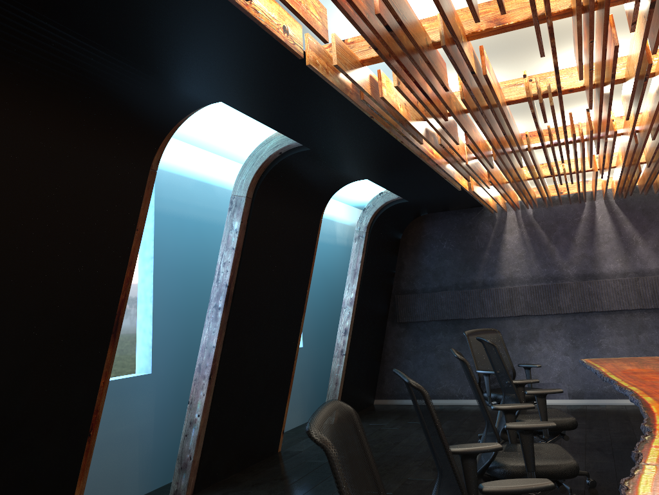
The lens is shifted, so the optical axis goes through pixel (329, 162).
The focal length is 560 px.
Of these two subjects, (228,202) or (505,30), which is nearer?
(505,30)

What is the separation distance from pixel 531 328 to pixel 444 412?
185 cm

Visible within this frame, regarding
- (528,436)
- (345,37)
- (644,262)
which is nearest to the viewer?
(528,436)

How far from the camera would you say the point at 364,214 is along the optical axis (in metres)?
8.46

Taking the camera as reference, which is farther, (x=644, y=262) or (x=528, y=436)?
(x=644, y=262)

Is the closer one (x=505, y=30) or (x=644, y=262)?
(x=505, y=30)

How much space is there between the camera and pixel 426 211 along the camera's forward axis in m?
9.50

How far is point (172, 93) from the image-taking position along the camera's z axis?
152 inches

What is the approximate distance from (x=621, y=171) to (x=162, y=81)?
17.9 feet

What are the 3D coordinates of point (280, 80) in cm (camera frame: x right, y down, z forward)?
(-33, -55, 379)

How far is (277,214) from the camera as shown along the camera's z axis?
5958 mm

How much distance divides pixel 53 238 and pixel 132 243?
68 cm

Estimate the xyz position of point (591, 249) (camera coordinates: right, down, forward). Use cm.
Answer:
(399, 132, 859)

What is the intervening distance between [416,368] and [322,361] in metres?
1.59

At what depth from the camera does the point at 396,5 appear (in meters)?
2.79

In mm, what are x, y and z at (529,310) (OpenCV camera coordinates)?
(3096, 2284, 8746)

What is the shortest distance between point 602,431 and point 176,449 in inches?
188

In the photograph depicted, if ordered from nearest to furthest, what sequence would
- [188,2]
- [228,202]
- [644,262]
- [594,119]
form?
[188,2]
[594,119]
[228,202]
[644,262]

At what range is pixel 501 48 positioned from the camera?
4722 millimetres

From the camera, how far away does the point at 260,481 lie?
540 cm

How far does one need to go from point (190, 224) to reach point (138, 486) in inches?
103

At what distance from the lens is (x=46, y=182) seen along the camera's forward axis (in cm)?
344

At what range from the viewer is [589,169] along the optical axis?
7.31 metres
